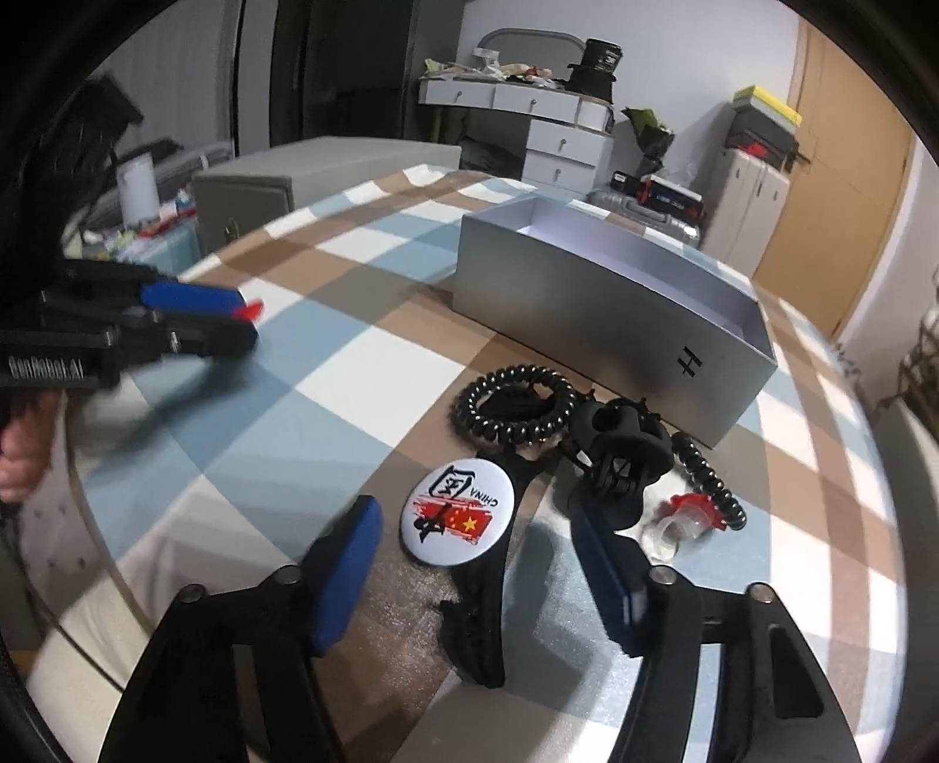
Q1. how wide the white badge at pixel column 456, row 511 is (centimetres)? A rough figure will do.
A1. Close to 4cm.

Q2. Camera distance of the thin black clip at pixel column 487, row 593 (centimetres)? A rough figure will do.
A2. 10cm.

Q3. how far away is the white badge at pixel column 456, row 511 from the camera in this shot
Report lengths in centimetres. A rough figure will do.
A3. Roughly 12cm from the viewpoint.

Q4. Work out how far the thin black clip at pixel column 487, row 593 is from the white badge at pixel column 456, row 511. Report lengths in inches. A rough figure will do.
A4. Looks like 1in.

